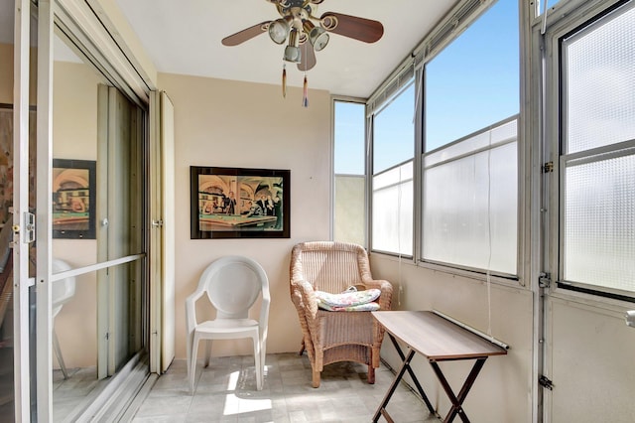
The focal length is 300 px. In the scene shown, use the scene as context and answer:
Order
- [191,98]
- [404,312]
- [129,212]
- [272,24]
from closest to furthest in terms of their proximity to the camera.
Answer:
[272,24] → [404,312] → [129,212] → [191,98]

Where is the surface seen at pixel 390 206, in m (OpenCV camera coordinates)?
(0.69, -0.05, 2.85)

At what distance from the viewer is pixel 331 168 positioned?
3215 millimetres

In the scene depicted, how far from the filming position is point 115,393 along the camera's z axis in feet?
6.61

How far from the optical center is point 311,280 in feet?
9.47

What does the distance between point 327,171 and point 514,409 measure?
237 centimetres

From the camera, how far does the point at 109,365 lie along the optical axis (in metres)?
2.04

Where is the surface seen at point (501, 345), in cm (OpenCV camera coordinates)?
(90, 66, 148)

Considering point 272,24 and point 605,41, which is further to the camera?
point 272,24

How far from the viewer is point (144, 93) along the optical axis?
100 inches

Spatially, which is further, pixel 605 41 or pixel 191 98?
pixel 191 98

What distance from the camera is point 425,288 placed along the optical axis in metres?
2.18

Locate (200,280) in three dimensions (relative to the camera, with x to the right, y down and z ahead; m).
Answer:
(-1.05, 0.62, 2.72)

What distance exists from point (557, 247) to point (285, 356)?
2.46m

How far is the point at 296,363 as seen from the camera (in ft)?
9.09

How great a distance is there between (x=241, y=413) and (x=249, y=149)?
2212mm

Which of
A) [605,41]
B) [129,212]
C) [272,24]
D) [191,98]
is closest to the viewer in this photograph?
[605,41]

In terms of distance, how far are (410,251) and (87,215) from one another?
87.2 inches

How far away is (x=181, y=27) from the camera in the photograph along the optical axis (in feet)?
7.00

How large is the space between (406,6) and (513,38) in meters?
0.71

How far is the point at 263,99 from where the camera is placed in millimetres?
3039

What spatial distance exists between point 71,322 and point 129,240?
0.87 metres

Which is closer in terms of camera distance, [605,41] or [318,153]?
[605,41]
